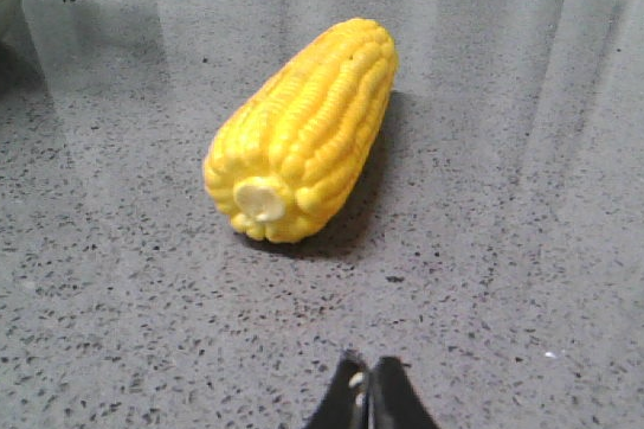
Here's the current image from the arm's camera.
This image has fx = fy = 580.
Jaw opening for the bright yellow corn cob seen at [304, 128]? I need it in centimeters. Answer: 5.0cm
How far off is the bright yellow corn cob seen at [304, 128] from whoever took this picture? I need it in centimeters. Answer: 19.9cm
